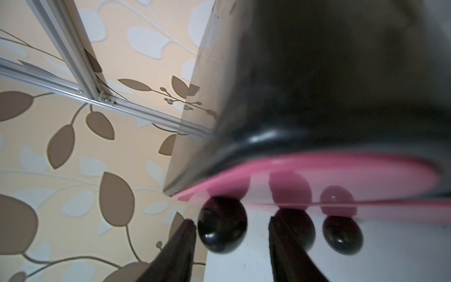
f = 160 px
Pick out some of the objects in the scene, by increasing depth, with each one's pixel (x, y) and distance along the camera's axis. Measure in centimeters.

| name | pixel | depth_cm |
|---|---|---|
| shiny black ball | [222, 226] | 8.5 |
| shiny black ball | [343, 234] | 13.6 |
| aluminum profile frame | [53, 15] | 23.7 |

